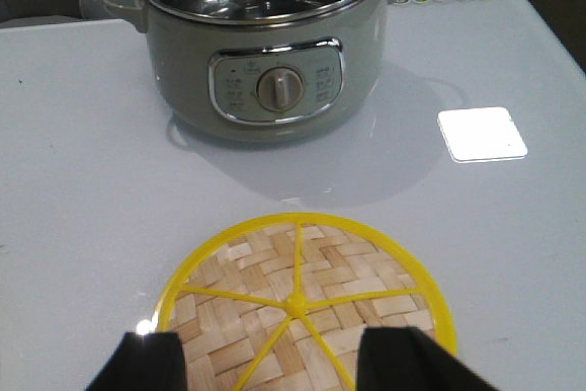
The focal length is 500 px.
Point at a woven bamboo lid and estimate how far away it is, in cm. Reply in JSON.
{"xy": [272, 303], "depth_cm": 36.2}
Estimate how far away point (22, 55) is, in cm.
65.7
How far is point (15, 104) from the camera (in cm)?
59.1
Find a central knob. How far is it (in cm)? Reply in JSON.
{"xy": [280, 88], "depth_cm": 43.3}
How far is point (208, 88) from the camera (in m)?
0.449
